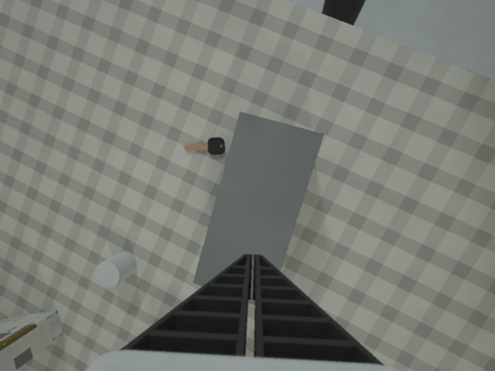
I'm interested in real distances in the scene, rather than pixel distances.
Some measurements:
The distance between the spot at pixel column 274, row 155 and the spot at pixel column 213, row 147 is 10.3 cm.
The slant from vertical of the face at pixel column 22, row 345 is 0 deg.
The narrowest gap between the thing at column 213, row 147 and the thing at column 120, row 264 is 14.2 cm.
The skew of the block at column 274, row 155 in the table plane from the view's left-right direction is 74 deg.
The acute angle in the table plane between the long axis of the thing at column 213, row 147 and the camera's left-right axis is 2 deg.
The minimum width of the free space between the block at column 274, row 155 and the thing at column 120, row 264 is 10.4 cm.
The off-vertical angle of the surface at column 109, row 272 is 90 deg.
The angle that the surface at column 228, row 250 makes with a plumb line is 90 deg.
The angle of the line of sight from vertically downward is 10 deg.
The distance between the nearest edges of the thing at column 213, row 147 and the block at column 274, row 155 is 2.3 cm.
